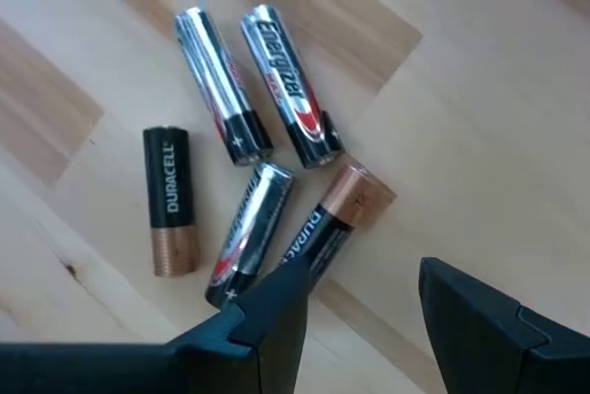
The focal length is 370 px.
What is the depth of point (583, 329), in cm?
11.3
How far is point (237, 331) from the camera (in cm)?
6.3
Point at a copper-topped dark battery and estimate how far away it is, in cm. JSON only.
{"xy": [359, 195], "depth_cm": 11.5}
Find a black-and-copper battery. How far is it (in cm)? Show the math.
Position in the image: (176, 252)
Edge pixels: (164, 127), (178, 276)
Apparent span = √((178 − 164)² + (276 − 127)²) = 150 px
Physical span ≈ 5.0 cm
Distance from the camera = focal length × physical span / apparent span = 370 × 5.0 / 150 = 12.3 cm
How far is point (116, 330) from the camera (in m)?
0.138
